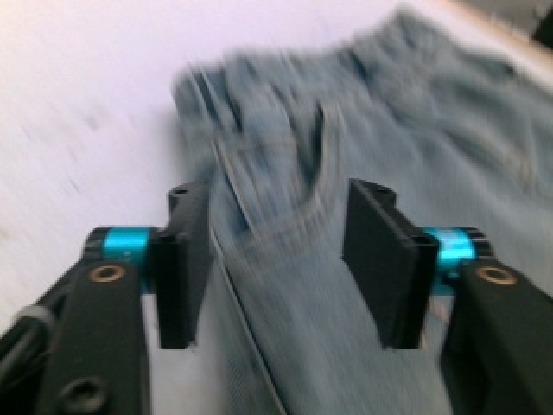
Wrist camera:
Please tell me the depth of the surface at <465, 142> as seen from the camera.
260mm.
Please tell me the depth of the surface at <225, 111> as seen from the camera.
205mm.
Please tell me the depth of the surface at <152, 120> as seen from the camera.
190mm.
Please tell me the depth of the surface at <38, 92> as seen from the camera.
178mm.
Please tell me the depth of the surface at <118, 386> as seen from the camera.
44mm.
